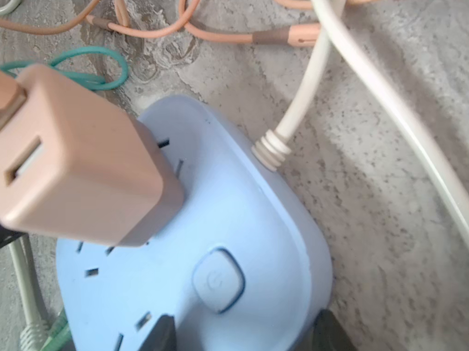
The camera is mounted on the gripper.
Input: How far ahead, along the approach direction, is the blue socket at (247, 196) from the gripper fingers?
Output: 1.8 centimetres
